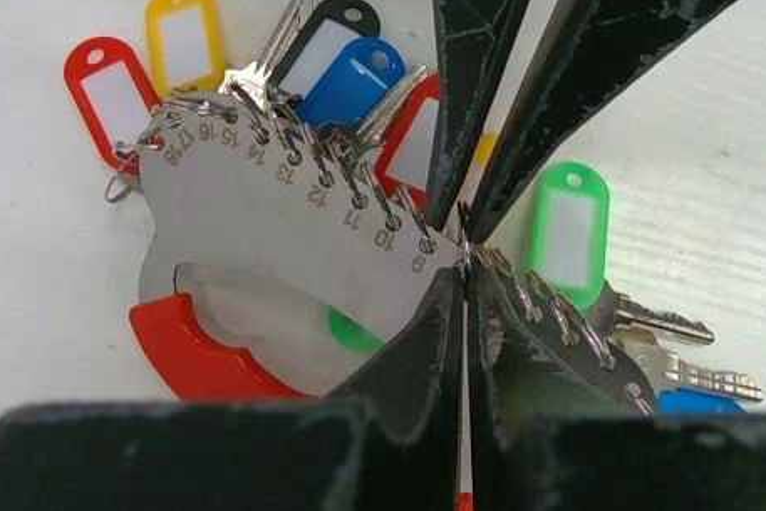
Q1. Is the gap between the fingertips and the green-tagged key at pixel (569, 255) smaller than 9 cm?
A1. yes

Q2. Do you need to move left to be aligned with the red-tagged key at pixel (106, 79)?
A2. yes

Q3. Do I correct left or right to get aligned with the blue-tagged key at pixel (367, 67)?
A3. left

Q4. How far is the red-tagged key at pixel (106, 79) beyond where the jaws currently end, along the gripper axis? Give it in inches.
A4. 3.1 in

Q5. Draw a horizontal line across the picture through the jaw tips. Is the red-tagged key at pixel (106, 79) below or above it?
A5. above

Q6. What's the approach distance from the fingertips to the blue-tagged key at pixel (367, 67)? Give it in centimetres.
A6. 8.0 cm

